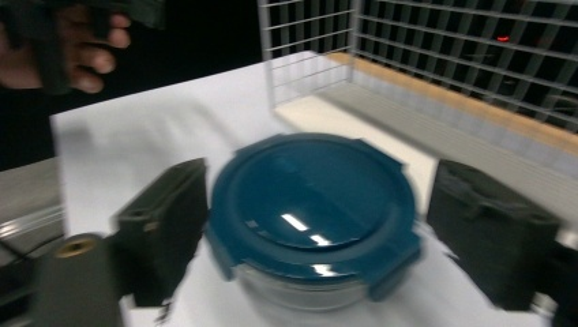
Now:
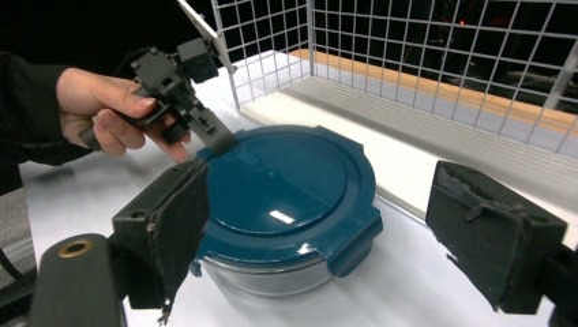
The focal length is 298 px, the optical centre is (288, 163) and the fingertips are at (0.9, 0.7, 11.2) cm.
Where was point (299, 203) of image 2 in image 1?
[335, 220]
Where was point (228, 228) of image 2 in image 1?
[261, 236]
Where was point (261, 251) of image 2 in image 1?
[294, 266]
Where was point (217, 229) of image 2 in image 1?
[250, 236]
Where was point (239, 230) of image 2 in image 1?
[272, 240]
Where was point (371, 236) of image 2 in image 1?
[410, 265]
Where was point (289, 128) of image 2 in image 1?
[328, 138]
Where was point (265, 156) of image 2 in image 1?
[302, 164]
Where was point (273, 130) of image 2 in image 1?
[311, 137]
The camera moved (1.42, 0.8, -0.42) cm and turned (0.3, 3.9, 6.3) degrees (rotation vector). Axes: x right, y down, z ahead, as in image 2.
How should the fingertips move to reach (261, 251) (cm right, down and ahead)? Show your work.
Match in image 1: (294, 266)
Lens distortion: small
With the camera's turn undone = (294, 266) rotated by (-0.3, -3.9, -6.3) degrees = (285, 268)
Disparity in x = 285 - 261 = 24 px
Pixels from centre = 285 - 288 = -3 px
Depth = (focal length * move right - pixels from centre * move ahead) / disparity = (298 * 1.42 - (-3) * (-0.42)) / 24 = (423.16 - 1.26) / 24 = 421.9 / 24 = 17.6 cm
Right of the camera = (x - centre x) * depth / focal length = (261 - 288) * 17.6 / 298 = -1.6 cm
Down from the camera = (y - centre y) * depth / focal length = (251 - 163) * 17.6 / 298 = 5.2 cm
From the fingertips = (right, down, depth) - fingertips = (-1.6, 5.2, 17.6) - (0.9, 0.7, 11.2) = (-2.5, 4.5, 6.4) cm
Between the fingers? no
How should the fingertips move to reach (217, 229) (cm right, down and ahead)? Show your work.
Match in image 1: (250, 236)
Lens distortion: small
With the camera's turn undone = (250, 236) rotated by (-0.3, -3.9, -6.3) degrees = (238, 243)
Disparity in x = 238 - 217 = 21 px
Pixels from centre = 238 - 288 = -50 px
Depth = (focal length * move right - pixels from centre * move ahead) / disparity = (298 * 1.42 - (-50) * (-0.42)) / 21 = (423.16 - 21) / 21 = 402.16 / 21 = 19.2 cm
Right of the camera = (x - centre x) * depth / focal length = (217 - 288) * 19.2 / 298 = -4.6 cm
Down from the camera = (y - centre y) * depth / focal length = (229 - 163) * 19.2 / 298 = 4.3 cm
From the fingertips = (right, down, depth) - fingertips = (-4.6, 4.3, 19.2) - (0.9, 0.7, 11.2) = (-5.5, 3.6, 8.0) cm
Between the fingers? no
